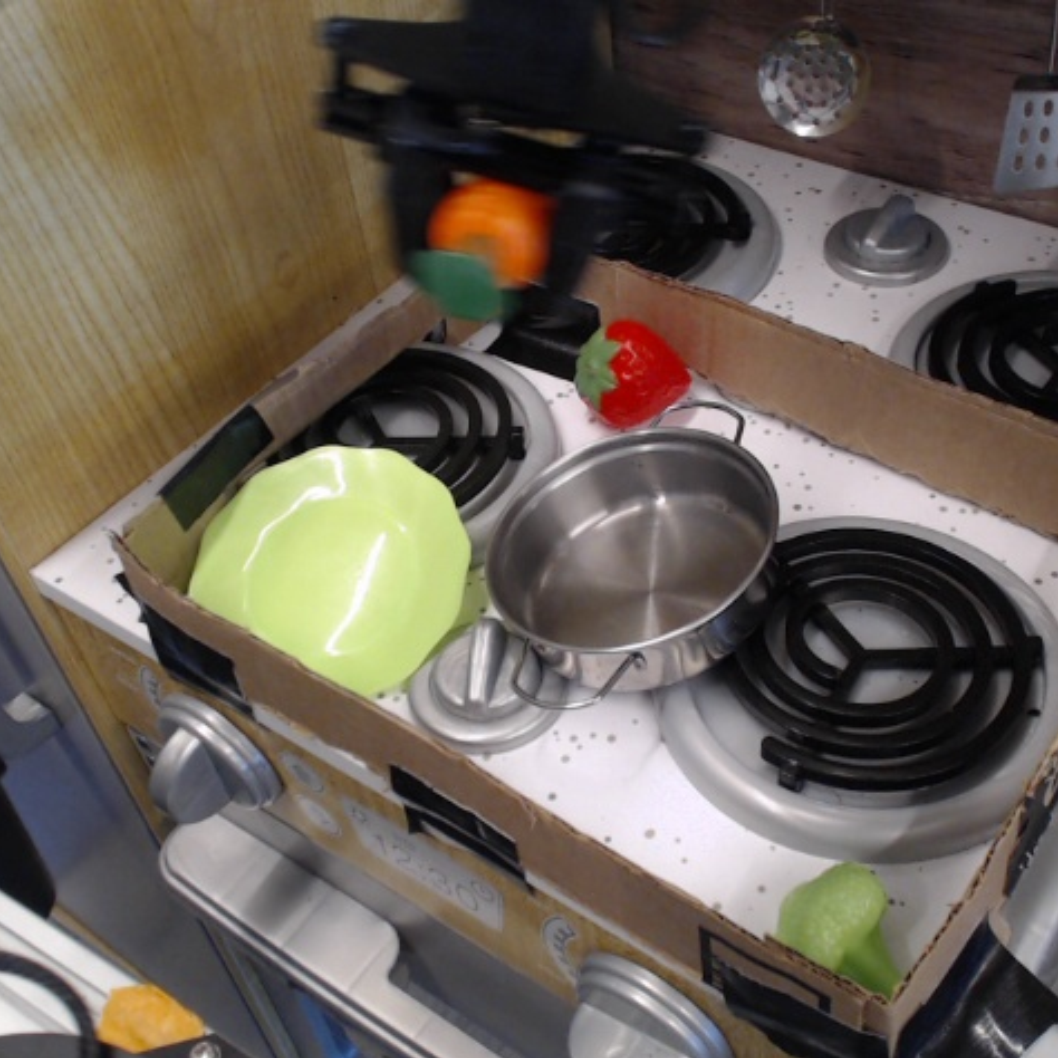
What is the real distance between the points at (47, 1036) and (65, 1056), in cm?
0.7
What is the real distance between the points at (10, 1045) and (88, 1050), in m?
0.016
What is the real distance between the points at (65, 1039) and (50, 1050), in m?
0.003
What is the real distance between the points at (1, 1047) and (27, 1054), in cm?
0.6
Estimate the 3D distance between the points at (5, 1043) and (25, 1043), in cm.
0.4
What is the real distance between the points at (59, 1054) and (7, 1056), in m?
0.010
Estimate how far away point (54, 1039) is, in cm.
27.2
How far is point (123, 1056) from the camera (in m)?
0.269
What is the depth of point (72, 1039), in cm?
27.2
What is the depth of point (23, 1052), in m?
0.271
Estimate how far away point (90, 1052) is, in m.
0.270
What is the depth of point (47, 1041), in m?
0.272
